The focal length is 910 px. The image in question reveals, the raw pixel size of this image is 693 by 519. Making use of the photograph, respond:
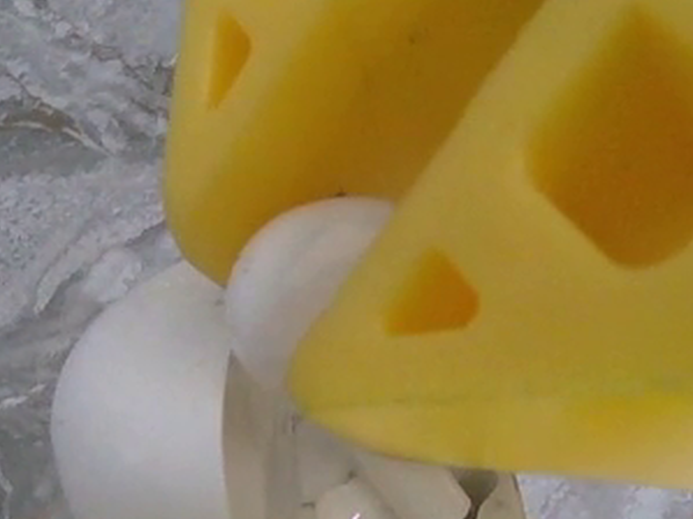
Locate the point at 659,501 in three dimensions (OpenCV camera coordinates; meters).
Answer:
(0.097, 0.075, 0.273)

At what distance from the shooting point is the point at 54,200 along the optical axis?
1.071 ft

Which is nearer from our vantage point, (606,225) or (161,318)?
(606,225)

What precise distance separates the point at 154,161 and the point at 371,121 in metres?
0.291

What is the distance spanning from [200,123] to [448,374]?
0.028 m

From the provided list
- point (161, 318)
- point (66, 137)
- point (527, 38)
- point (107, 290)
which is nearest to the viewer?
point (527, 38)

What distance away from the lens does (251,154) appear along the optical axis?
0.063 m

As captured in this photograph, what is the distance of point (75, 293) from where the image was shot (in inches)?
11.77

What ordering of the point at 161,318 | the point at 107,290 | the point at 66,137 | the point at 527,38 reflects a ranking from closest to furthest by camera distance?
the point at 527,38 → the point at 161,318 → the point at 107,290 → the point at 66,137

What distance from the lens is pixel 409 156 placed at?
0.070 metres

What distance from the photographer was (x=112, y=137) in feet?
1.158

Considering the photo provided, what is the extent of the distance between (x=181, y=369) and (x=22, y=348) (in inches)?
9.10

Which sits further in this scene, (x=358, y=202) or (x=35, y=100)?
(x=35, y=100)

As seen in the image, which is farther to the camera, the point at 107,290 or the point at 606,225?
the point at 107,290

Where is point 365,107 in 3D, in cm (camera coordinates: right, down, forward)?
(0.1, -1.1, 6.5)

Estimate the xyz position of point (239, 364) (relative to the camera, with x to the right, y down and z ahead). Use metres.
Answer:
(-0.008, 0.008, 0.069)

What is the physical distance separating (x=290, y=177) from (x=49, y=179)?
0.287m

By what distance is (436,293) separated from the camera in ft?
0.170

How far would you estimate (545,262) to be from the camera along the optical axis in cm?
4.5

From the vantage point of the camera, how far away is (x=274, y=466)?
7.2cm

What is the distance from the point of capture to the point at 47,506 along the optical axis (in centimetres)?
24.7

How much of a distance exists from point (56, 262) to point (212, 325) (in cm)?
25.1
